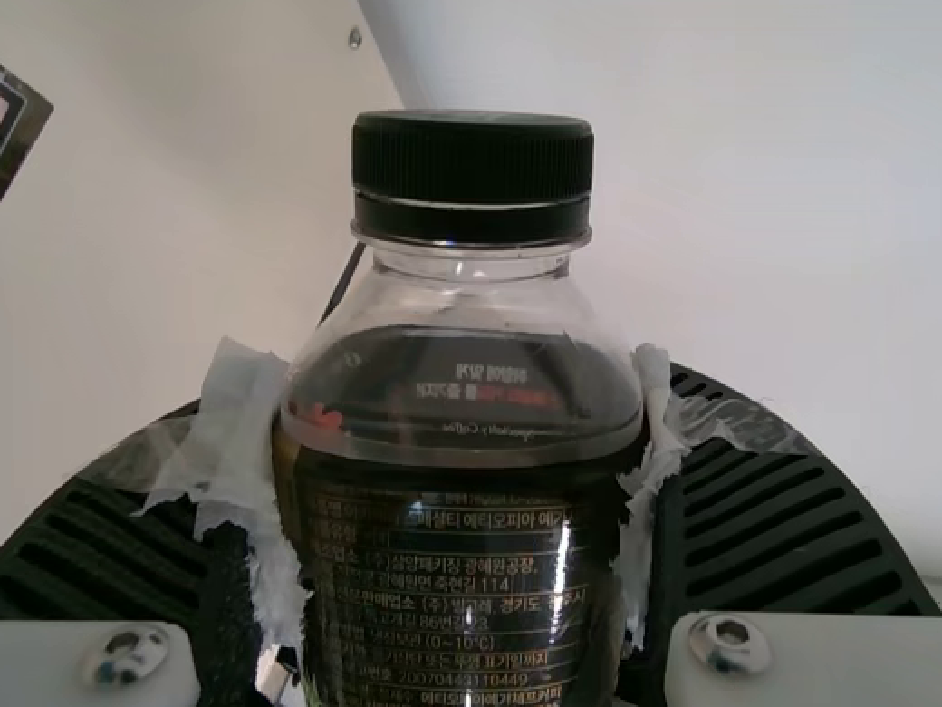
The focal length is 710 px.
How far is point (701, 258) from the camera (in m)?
0.731
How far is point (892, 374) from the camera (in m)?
0.771
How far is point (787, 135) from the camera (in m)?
0.546
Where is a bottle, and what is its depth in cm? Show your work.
Pixel: (461, 416)
Opposite edges: (274, 459), (638, 459)
Span in the image = 638 - 274 = 364 px
True span ~ 5.1 cm
Distance = focal length * true span / span in the image = 710 * 5.1 / 364 = 9.9 cm
